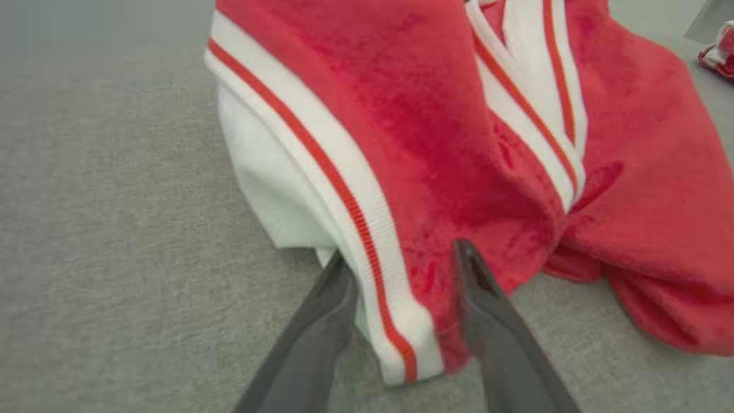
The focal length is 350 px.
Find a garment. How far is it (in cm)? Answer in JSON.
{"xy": [435, 120], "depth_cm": 9.9}
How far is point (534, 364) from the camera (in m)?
0.07
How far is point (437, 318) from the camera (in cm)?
9.9
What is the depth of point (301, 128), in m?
0.10
